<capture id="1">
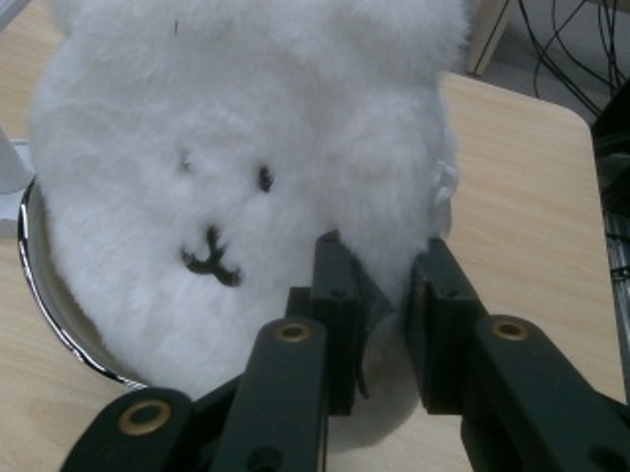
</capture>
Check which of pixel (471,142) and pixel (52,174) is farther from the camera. pixel (471,142)
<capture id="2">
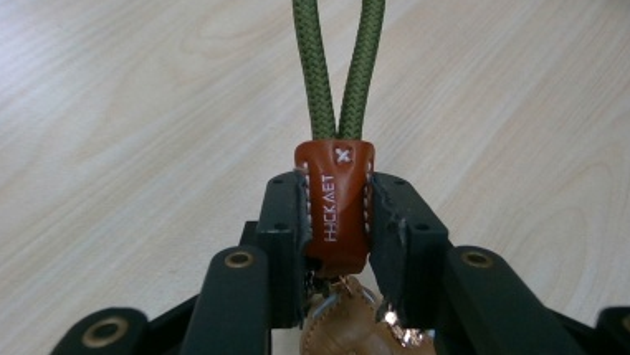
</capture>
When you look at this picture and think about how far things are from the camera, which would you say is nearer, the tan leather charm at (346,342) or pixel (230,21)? the tan leather charm at (346,342)
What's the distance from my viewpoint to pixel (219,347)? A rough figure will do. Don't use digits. five centimetres
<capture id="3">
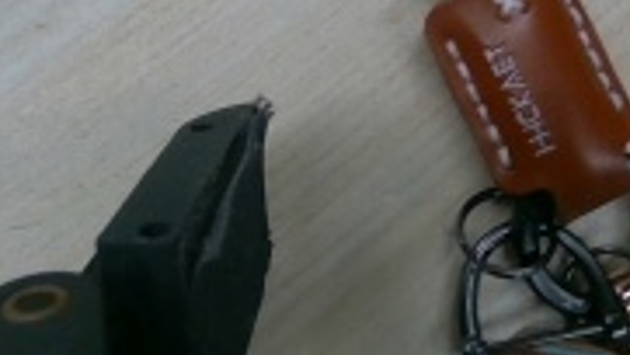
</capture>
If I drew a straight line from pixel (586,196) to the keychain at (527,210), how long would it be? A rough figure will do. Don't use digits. one centimetre
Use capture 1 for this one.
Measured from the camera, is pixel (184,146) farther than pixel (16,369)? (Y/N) N
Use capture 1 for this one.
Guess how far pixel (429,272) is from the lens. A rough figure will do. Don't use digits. eight centimetres
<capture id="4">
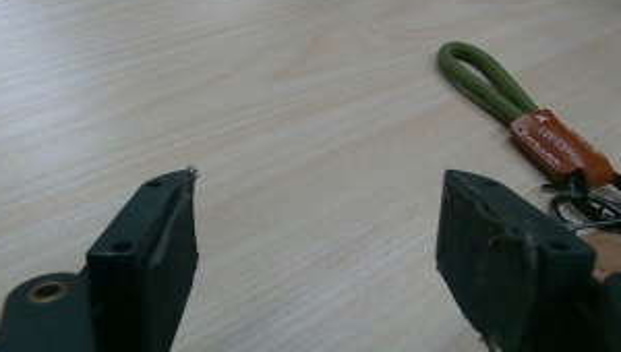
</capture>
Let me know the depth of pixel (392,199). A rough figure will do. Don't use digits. seventeen centimetres
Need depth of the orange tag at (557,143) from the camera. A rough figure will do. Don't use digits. nineteen centimetres
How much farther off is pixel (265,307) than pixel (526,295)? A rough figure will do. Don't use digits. six centimetres
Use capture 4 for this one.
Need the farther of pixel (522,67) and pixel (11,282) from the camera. pixel (522,67)
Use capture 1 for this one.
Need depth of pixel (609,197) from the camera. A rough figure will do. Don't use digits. one hundred twelve centimetres
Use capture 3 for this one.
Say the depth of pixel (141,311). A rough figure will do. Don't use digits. seven centimetres
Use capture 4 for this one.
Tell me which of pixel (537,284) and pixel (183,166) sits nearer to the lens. pixel (537,284)
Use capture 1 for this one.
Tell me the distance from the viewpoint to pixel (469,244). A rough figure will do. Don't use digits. twenty-six centimetres
